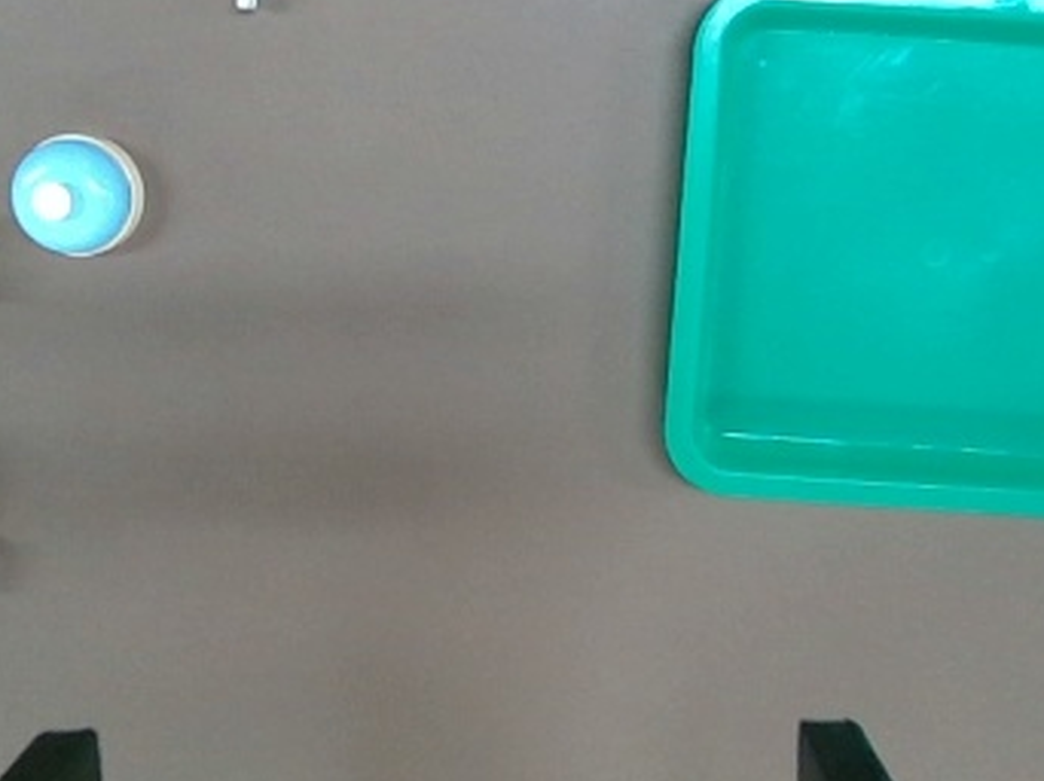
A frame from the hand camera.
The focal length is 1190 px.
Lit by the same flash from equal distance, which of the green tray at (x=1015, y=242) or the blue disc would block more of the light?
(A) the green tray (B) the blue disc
(A)
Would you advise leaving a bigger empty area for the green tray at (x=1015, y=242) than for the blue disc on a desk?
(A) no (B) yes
(B)
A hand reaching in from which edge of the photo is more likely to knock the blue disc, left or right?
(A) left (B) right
(A)
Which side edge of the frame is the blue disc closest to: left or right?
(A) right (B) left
(B)
